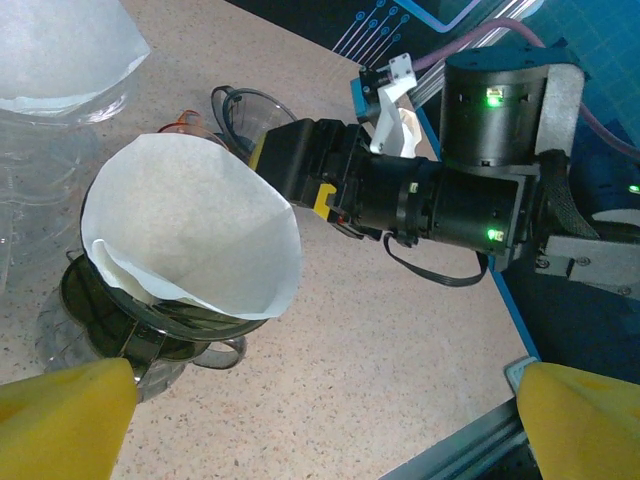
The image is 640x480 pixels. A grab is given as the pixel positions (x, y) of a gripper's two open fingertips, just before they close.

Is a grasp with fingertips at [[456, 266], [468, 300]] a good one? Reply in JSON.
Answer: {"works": true}

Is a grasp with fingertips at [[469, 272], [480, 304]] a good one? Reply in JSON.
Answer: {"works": false, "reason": "misses"}

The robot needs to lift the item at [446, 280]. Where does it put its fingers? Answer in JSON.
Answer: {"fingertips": [[452, 245], [472, 304]]}

